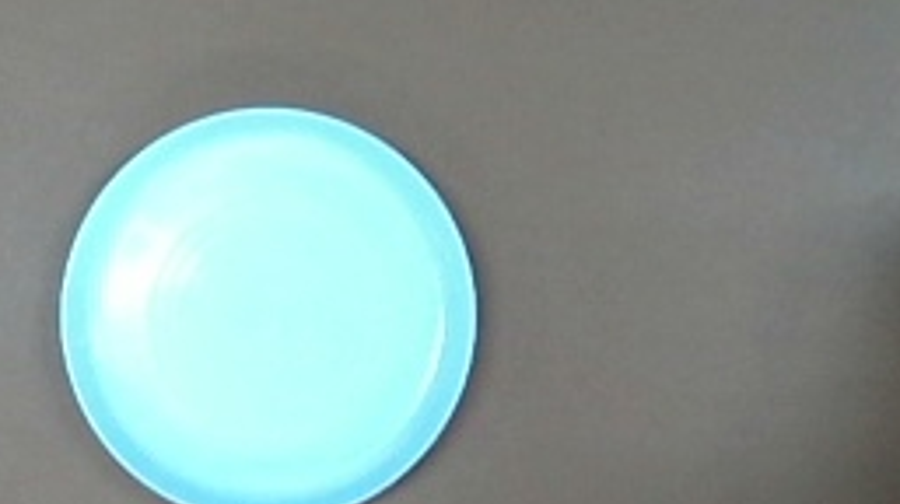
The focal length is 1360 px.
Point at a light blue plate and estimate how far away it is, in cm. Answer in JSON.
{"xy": [271, 313], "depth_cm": 61.8}
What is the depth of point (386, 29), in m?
0.616
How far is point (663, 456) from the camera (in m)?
0.622
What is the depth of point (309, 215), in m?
0.614
